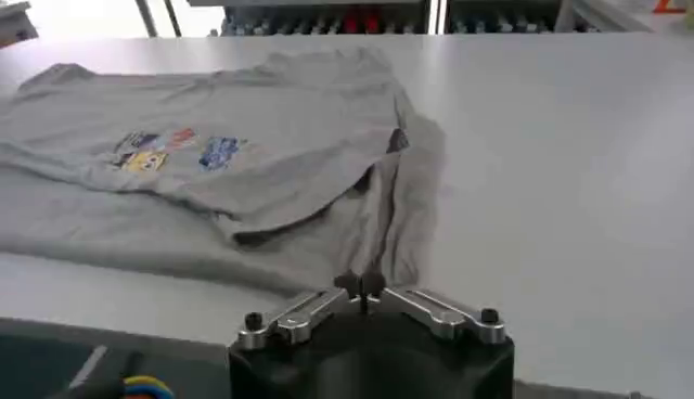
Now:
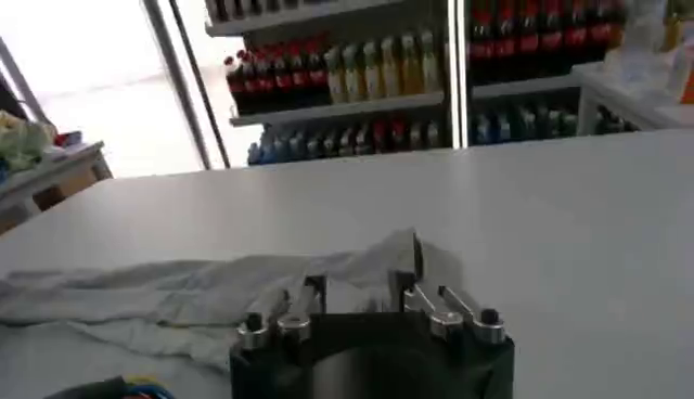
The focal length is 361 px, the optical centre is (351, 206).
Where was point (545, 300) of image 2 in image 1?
[500, 160]
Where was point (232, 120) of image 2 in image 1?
[189, 1]
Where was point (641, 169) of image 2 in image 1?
[605, 64]
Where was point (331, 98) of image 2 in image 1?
out of view
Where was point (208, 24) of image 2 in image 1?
out of view
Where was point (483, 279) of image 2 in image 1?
[445, 142]
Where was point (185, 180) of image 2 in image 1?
[137, 46]
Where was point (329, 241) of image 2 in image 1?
[296, 106]
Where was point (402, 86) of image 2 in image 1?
out of view
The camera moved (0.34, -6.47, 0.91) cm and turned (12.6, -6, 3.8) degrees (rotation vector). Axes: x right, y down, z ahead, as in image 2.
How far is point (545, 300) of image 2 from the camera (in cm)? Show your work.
Same point in image 1: (500, 160)
Lens distortion: small
Without the rotation = (500, 160) rotated by (-12.6, 6, -3.8) degrees = (544, 228)
Parallax in y = 228 − 300 = -72 px
Pixels from centre = 228 − 206 = 22 px
Depth = (focal length × move down − pixels from centre × move ahead) ÷ parallax = (361 × (-6.47) − 22 × 0.91) ÷ (-72) = (-2335.67 − 20.02) ÷ (-72) = -2355.69 ÷ (-72) = 32.7 cm
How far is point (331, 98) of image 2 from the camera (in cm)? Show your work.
Same point in image 1: out of view, so can't triangulate
Depth ≈ 143.2 cm
